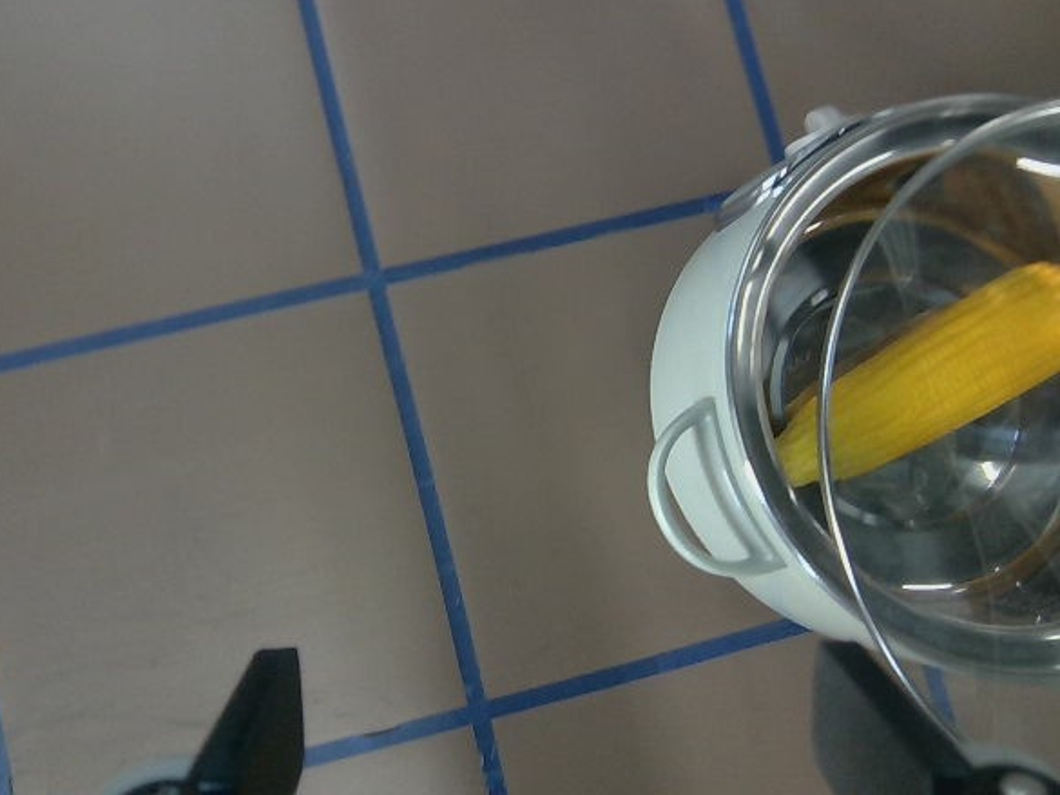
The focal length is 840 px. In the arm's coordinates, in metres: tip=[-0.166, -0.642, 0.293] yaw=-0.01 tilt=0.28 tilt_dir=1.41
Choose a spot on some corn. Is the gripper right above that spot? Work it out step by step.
Corn: pixel (981, 350)
Where the gripper would land: (487, 566)
Offset right in the image: about 0.221 m
Offset up in the image: about 0.098 m
Image right, in the arm's axes = (cos(yaw), sin(yaw)) = (cos(-0.01), sin(-0.01)) = (1.000, -0.010)
Image up, in the arm's axes = (-sin(yaw), cos(yaw)) = (0.010, 1.000)
Move = offset right * image right + offset up * image up = 0.221 * (1.000, -0.010) + 0.098 * (0.010, 1.000) = (0.222, 0.096) m
Goal = tip + move = (-0.166, -0.642) + (0.222, 0.096) = (0.056, -0.546) m
Distance to move = sqrt(0.222^2 + 0.096^2) = 0.242 m
Lined up (within 0.02 m)? 0.242 >= 0.02, so no
